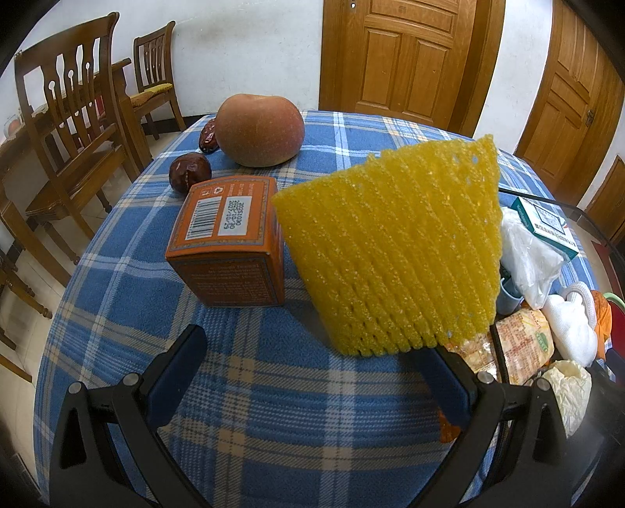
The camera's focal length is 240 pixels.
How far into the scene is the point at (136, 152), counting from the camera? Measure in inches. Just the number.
33.6
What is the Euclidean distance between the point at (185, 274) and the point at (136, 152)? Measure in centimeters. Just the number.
120.7
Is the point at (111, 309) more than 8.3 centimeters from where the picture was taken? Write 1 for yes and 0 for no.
1
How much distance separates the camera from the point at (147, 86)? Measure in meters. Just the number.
0.959
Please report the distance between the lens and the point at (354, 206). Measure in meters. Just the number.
0.076
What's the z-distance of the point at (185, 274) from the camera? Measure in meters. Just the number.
0.096
